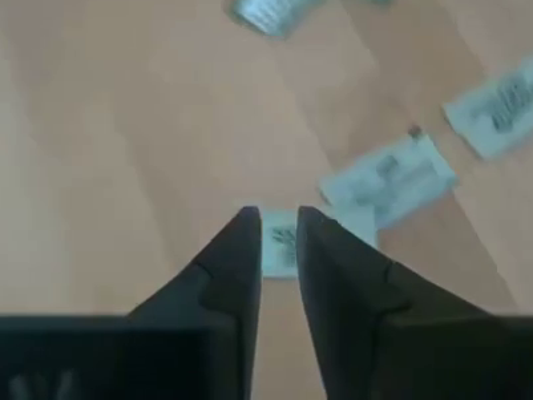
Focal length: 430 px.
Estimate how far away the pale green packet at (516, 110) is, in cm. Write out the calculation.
Actual span ≈ 3.1 cm
Endpoints: (499, 80), (530, 134)
Apparent span = sqrt((530 - 499)^2 + (134 - 80)^2) = 62 px
Depth = focal length * actual span / apparent span = 430 * 3.1 / 62 = 21.5 cm
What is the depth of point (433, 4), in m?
0.23
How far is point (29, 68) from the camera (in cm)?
25.0
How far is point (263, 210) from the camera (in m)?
0.21
